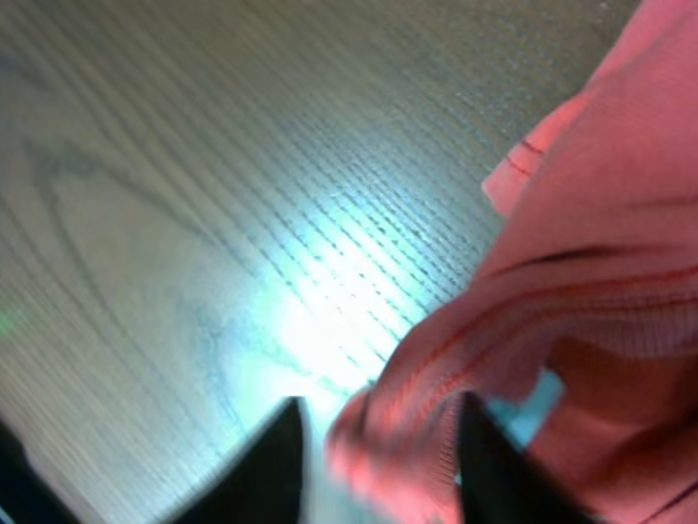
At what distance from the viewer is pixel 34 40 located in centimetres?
21.6

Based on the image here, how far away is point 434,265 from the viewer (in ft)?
0.55

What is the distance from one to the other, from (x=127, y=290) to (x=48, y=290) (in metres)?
0.05

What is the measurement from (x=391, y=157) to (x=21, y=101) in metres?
0.18

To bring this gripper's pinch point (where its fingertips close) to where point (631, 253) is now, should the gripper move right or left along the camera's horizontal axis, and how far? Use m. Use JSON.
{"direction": "right", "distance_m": 0.069}

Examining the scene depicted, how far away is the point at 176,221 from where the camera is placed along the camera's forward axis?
0.21 meters

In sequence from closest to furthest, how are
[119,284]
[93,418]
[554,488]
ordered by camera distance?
[554,488]
[119,284]
[93,418]

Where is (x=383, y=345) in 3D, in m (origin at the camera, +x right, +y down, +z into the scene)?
(0.013, 0.032, 0.181)

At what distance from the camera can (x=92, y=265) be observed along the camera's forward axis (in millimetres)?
232

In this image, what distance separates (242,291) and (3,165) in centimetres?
14.4

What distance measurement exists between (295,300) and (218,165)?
63mm

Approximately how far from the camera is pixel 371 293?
0.18 m

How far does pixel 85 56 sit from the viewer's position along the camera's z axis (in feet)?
0.68

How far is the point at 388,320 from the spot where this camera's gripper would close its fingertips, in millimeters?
85

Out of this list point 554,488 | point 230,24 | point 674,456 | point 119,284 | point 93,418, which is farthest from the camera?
point 93,418

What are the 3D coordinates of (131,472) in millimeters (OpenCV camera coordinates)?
(-113, 110, 252)

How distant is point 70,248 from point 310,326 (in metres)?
0.13

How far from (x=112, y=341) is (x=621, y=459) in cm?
22.2

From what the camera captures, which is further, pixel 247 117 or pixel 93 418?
pixel 93 418

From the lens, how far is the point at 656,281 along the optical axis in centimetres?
11.6

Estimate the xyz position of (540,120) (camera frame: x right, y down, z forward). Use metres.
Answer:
(0.061, -0.045, 0.145)

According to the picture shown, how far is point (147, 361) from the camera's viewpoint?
0.759 feet

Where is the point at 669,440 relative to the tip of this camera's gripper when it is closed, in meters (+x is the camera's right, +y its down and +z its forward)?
(0.081, 0.014, 0.027)

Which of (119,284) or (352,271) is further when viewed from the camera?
(119,284)

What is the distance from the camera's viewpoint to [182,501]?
24.1cm

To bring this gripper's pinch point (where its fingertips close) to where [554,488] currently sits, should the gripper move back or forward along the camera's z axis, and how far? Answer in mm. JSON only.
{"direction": "back", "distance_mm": 36}
